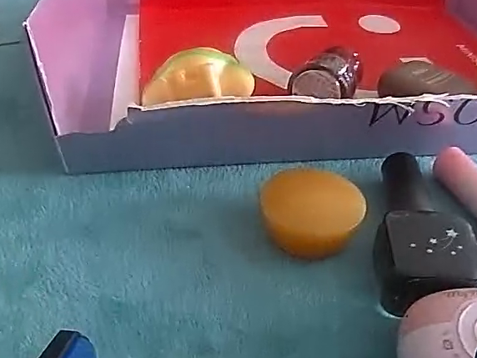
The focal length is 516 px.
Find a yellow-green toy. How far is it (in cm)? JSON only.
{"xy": [199, 75], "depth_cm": 20.1}
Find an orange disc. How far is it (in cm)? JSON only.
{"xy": [312, 213], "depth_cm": 17.5}
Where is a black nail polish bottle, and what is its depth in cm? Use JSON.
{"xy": [425, 250], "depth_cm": 16.0}
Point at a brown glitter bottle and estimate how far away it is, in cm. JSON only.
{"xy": [329, 73], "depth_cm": 23.3}
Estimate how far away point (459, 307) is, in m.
0.138
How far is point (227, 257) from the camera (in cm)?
17.7
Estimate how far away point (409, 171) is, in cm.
20.2
